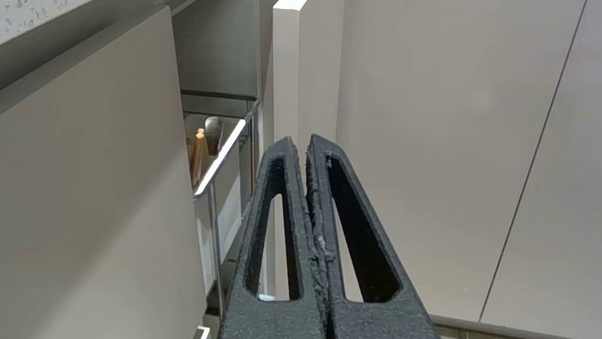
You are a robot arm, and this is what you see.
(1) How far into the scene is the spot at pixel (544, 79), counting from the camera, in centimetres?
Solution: approximately 70.3 centimetres
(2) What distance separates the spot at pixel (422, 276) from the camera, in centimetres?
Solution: approximately 95.2 centimetres
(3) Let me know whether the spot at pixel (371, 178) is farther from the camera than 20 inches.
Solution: yes
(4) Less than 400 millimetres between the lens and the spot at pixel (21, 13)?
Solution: yes
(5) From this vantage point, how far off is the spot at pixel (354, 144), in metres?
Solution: approximately 0.815 metres
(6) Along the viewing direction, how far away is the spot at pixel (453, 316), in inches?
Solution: approximately 39.2 inches
